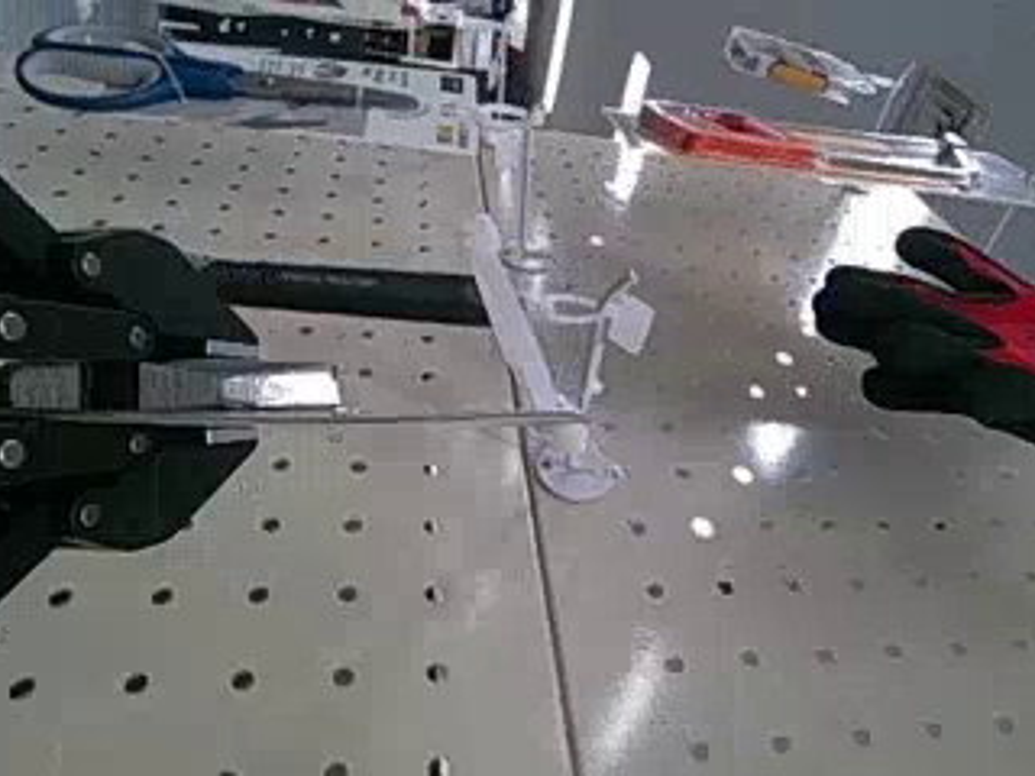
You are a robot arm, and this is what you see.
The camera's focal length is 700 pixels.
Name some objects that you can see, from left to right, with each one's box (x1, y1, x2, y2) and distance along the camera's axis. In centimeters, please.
- blue-handled scissors: [16, 26, 420, 110], 31.1 cm
- red packaged tool: [637, 100, 818, 171], 37.8 cm
- clear plastic package: [724, 26, 893, 103], 52.2 cm

